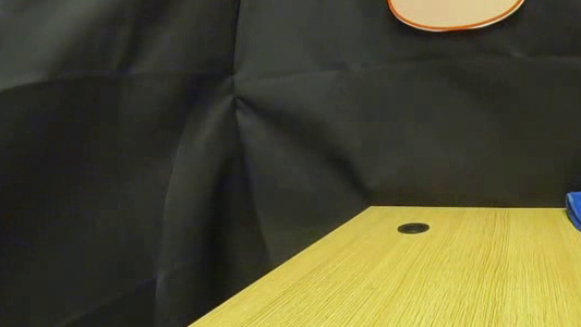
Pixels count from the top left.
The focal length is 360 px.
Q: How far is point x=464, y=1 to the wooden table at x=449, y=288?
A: 23.3 in
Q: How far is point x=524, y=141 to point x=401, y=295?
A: 17.1 in
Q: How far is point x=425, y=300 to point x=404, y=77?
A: 19.5 in
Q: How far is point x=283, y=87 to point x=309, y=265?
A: 17.4 in
